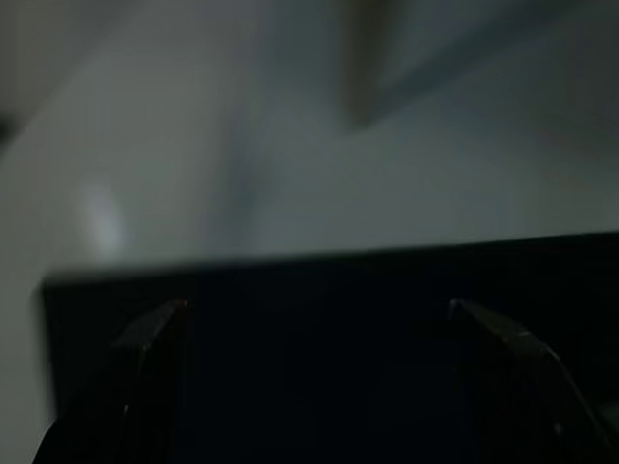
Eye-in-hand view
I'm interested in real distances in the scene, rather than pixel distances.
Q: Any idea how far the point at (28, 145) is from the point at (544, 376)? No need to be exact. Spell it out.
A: eighty-seven centimetres
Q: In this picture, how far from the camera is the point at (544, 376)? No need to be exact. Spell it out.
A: eight centimetres
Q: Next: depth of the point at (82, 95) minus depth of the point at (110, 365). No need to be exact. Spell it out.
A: seventy-one centimetres
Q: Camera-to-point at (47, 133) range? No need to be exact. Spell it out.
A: seventy-nine centimetres
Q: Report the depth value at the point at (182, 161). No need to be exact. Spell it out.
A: seventy-seven centimetres
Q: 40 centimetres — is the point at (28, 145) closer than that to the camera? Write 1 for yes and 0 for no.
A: 0
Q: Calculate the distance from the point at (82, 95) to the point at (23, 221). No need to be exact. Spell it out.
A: twenty-two centimetres
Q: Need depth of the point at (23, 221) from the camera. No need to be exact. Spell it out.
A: eighty centimetres
